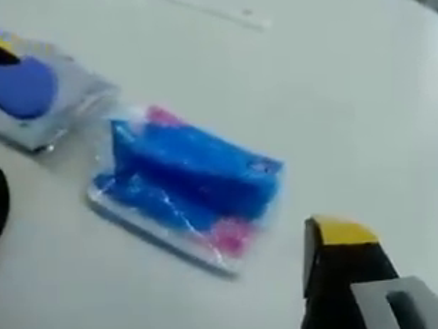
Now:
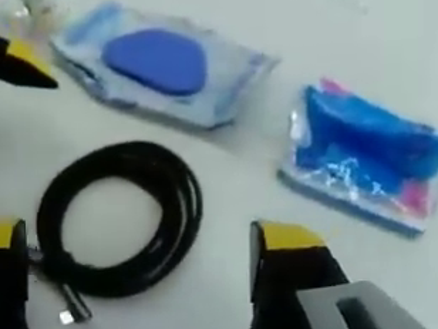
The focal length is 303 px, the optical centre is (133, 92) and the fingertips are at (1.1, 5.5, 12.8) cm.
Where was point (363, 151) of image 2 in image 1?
[173, 185]
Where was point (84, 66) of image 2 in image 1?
out of view
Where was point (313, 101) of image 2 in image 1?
[118, 133]
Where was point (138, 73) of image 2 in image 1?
out of view
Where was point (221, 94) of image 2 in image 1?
[53, 121]
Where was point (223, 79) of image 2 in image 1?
[61, 105]
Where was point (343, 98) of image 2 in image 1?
[168, 129]
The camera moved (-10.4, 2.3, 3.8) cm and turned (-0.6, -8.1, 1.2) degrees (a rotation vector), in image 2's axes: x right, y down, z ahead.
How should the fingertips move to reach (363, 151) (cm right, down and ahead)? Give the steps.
Match in image 1: (173, 185)
Lens distortion: too large to triangulate
Depth by eye ≈ 16.7 cm
Right of the camera ≈ 16.3 cm
Down from the camera ≈ 4.2 cm
Offset = (right, down, depth) - fingertips = (16.3, 4.2, 16.7) - (1.1, 5.5, 12.8) = (15.2, -1.3, 3.9) cm
Between the fingers? no
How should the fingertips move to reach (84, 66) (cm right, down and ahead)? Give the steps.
Match in image 1: out of view, so can't triangulate
Depth by eye ≈ 29.0 cm
Right of the camera ≈ -4.8 cm
Down from the camera ≈ -2.6 cm
Offset = (right, down, depth) - fingertips = (-4.8, -2.6, 29.0) - (1.1, 5.5, 12.8) = (-5.9, -8.1, 16.2) cm
Between the fingers? no
